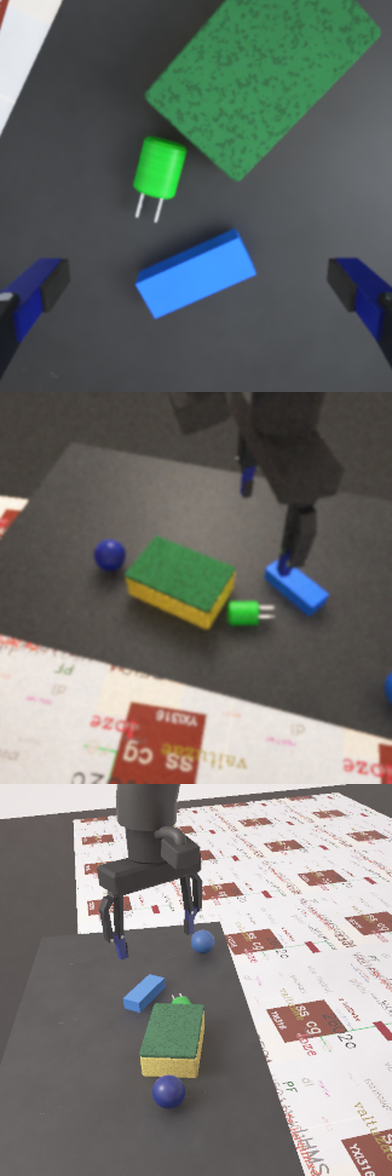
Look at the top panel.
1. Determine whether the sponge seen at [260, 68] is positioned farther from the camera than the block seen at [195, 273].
Nope
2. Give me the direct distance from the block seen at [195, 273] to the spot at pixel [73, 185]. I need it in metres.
Roughly 0.101 metres.
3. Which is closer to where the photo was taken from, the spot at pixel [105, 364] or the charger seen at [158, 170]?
It's the charger seen at [158, 170].
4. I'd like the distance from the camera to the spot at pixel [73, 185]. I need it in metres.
That's 0.262 metres.
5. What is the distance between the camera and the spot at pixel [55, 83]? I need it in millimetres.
Somewhere near 245 millimetres.
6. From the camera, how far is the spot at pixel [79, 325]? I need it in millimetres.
About 290 millimetres from the camera.
